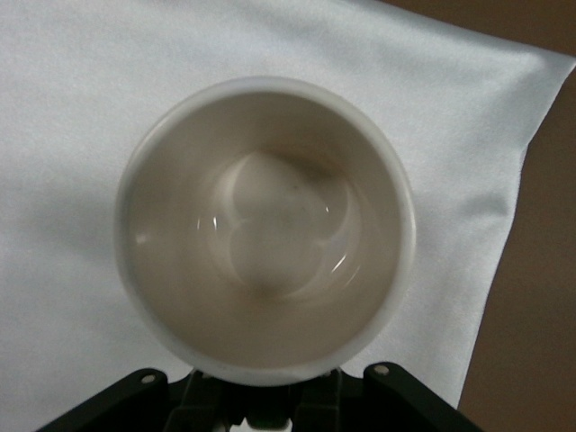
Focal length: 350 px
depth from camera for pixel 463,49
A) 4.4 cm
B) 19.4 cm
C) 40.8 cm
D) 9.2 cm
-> B
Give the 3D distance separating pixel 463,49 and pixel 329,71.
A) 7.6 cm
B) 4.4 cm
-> A
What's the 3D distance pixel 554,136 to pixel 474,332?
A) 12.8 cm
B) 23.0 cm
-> A
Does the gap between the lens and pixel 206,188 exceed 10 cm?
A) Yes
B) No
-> A
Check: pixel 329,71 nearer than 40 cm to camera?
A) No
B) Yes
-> B
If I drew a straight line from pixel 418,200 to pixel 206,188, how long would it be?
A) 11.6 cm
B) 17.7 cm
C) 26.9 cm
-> A
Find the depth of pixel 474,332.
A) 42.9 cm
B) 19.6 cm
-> B
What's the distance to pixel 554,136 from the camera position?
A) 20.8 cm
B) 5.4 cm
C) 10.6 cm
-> A
